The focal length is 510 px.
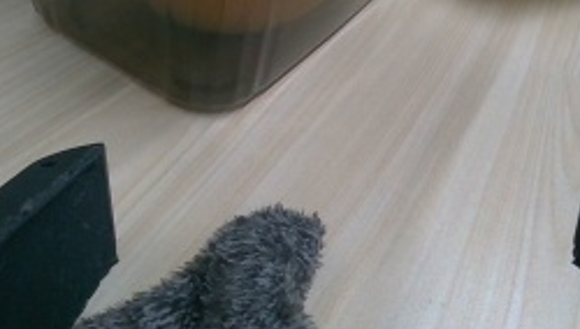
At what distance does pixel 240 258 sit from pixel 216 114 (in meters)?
0.10

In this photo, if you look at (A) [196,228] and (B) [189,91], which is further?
(B) [189,91]

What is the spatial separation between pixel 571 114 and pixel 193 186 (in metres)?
0.21

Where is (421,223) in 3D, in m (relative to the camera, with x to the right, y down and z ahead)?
(0.053, 0.023, 0.204)

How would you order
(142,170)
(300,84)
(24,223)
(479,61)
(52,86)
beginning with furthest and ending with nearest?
(479,61)
(300,84)
(52,86)
(142,170)
(24,223)

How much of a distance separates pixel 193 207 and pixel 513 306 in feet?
0.41

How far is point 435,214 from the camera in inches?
8.21

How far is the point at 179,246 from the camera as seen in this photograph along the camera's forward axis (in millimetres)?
180

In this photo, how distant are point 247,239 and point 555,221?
14.4 centimetres

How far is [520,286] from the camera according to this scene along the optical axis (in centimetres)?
19.2

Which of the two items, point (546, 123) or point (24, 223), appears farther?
point (546, 123)

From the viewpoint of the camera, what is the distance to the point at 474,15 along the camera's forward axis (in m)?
0.32

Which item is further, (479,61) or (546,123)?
(479,61)

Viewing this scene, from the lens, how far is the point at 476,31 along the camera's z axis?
31.0 cm

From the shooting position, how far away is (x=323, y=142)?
0.736ft

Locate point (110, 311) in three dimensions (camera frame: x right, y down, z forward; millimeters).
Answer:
(-50, 41, 145)

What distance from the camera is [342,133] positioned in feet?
0.76

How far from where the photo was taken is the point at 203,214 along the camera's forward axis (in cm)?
19.0

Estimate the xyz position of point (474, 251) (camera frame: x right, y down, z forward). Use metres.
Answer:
(0.073, 0.034, 0.199)

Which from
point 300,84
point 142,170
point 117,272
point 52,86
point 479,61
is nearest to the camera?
point 117,272

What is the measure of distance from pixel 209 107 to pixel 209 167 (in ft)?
0.10

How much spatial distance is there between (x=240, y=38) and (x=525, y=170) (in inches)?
5.74

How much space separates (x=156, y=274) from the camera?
172 millimetres
